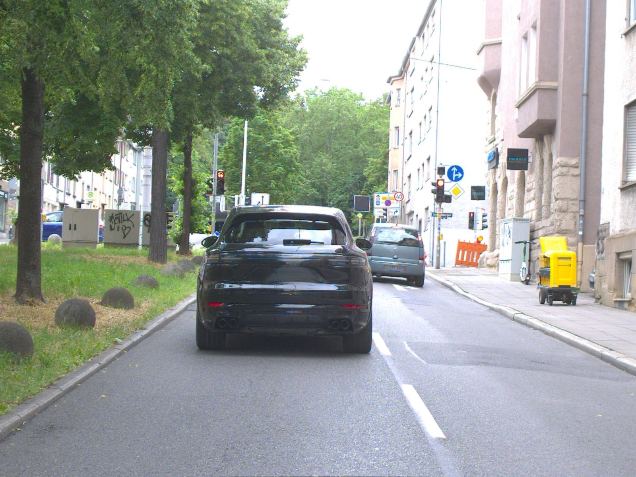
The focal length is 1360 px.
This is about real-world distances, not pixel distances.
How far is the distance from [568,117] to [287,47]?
24.7 feet

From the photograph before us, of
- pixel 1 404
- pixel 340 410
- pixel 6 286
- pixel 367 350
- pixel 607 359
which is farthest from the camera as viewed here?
pixel 6 286

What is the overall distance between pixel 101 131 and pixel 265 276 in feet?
65.1

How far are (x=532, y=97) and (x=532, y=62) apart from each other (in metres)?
1.00

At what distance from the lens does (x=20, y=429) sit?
920 centimetres

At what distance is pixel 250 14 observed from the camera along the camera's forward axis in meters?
30.6

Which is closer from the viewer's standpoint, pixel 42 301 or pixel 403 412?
pixel 403 412

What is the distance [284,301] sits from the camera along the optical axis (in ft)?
46.8

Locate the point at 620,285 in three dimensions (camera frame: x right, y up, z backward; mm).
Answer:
(6311, -967, -28429)

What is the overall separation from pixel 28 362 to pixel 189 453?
12.6ft

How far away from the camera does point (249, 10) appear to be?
3062 cm

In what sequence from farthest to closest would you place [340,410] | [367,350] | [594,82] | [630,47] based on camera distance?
1. [594,82]
2. [630,47]
3. [367,350]
4. [340,410]

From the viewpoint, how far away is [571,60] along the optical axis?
116ft

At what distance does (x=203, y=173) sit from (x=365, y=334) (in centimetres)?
2705

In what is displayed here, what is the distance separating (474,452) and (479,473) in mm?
756

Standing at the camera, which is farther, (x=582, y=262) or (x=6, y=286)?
(x=582, y=262)

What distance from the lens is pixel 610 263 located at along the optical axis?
2926 centimetres

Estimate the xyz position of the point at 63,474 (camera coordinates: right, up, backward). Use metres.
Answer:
(-1.49, -1.37, -7.97)

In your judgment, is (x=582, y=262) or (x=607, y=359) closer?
(x=607, y=359)

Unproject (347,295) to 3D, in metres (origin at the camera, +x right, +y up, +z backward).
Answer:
(0.31, -0.60, -14.42)

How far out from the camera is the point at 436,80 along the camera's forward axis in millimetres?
77829

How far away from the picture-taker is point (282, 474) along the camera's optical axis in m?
8.19

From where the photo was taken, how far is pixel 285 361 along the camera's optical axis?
1439cm
